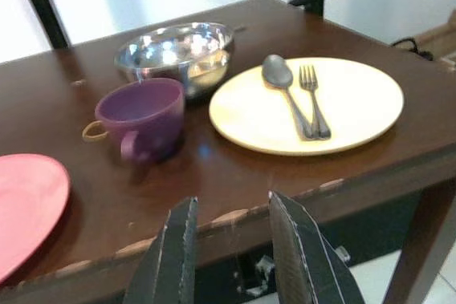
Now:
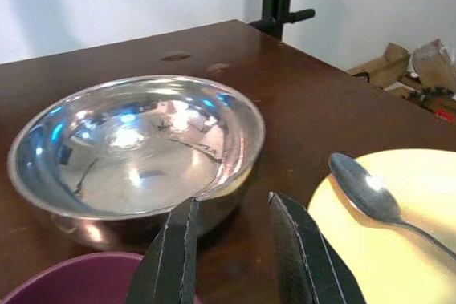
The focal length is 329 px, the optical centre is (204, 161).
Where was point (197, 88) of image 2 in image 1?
[204, 27]
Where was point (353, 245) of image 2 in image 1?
[274, 98]
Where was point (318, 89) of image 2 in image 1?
[303, 33]
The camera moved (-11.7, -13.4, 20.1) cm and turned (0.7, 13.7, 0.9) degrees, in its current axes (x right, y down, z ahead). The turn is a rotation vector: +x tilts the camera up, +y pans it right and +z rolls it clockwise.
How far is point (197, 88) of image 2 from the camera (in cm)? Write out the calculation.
Match in image 1: (204, 27)
Lens distortion: small
Corrected for the turn = (204, 27) rotated by (-0.7, -13.7, -0.9) degrees = (122, 28)
Parallax in x = 122 - 197 = -75 px
Pixels from centre = 122 - 204 = -82 px
Depth = (focal length * move right - pixels from centre * move ahead) / parallax = (329 * (-11.7) - (-82) * 20.1) / (-75) = (-3849.3 - (-1648.2)) / (-75) = -2201.1 / (-75) = 29.3 cm
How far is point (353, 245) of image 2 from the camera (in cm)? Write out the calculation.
Match in image 1: (274, 98)
Lens distortion: small
Corrected for the turn = (274, 98) rotated by (-0.7, -13.7, -0.9) degrees = (193, 103)
Parallax in x = 193 - 353 = -160 px
Pixels from centre = 193 - 204 = -11 px
Depth = (focal length * move right - pixels from centre * move ahead) / parallax = (329 * (-11.7) - (-11) * 20.1) / (-160) = (-3849.3 - (-221.1)) / (-160) = -3628.2 / (-160) = 22.7 cm
